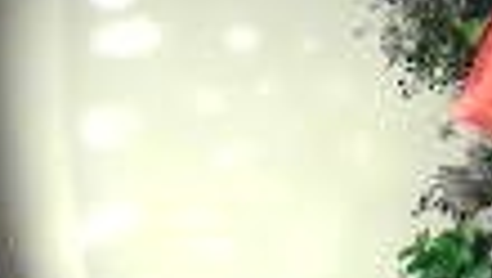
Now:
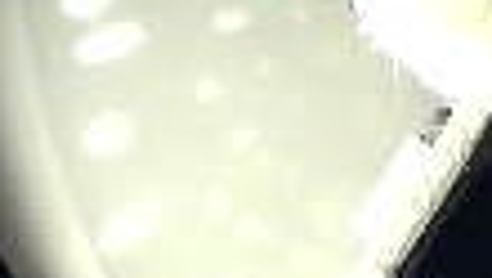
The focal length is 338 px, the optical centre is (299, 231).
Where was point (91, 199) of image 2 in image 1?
[92, 189]
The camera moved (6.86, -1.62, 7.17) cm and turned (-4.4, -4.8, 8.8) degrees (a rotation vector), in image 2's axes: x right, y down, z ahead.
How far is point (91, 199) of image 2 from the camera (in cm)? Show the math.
Same point in image 1: (92, 189)
Lens distortion: too large to triangulate
Depth by eye ≈ 115.4 cm
